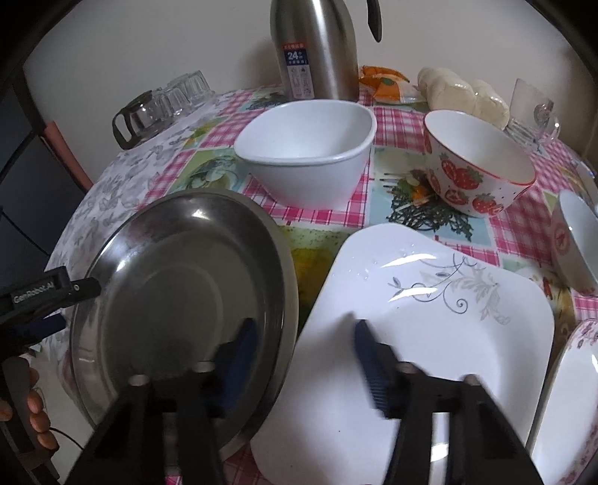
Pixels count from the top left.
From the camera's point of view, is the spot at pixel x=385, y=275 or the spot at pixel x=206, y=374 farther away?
the spot at pixel x=385, y=275
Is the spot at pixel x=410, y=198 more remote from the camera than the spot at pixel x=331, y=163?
yes
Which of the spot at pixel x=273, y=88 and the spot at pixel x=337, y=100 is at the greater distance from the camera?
the spot at pixel x=273, y=88
